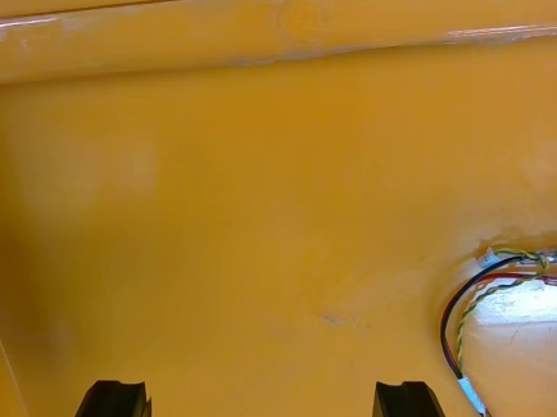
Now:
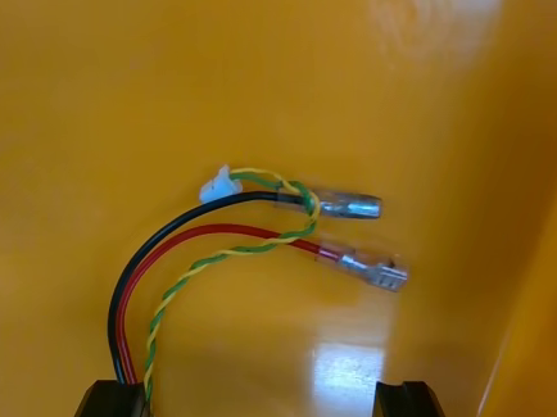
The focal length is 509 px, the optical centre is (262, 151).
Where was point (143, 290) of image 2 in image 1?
[453, 314]
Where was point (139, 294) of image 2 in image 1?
[451, 316]
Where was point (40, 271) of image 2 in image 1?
[399, 314]
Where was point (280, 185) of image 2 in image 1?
[522, 252]
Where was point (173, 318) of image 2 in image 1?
[470, 325]
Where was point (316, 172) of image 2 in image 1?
[540, 242]
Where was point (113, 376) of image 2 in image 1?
[441, 357]
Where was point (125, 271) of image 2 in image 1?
[442, 307]
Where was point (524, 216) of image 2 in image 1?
out of view
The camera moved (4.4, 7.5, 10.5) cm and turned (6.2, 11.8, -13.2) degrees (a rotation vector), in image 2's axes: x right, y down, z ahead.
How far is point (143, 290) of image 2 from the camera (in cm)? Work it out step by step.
Match in image 1: (453, 314)
Lens distortion: small
With the camera's turn undone = (453, 314) rotated by (-6.2, -11.8, 13.2) degrees = (300, 396)
Disparity in x = 300 − 143 = 157 px
Pixels from centre = 300 − 262 = 38 px
Depth = (focal length × move right − pixels from centre × move ahead) / disparity = (509 × 4.4 − 38 × 10.5) / 157 = (2239.6 − 399) / 157 = 1840.6 / 157 = 11.7 cm
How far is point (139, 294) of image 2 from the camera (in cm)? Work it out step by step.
Match in image 1: (451, 316)
Lens distortion: small
With the camera's turn undone = (451, 316) rotated by (-6.2, -11.8, 13.2) degrees = (297, 397)
Disparity in x = 297 − 139 = 158 px
Pixels from centre = 297 − 262 = 35 px
Depth = (focal length × move right − pixels from centre × move ahead) / disparity = (509 × 4.4 − 35 × 10.5) / 158 = (2239.6 − 367.5) / 158 = 1872.1 / 158 = 11.8 cm
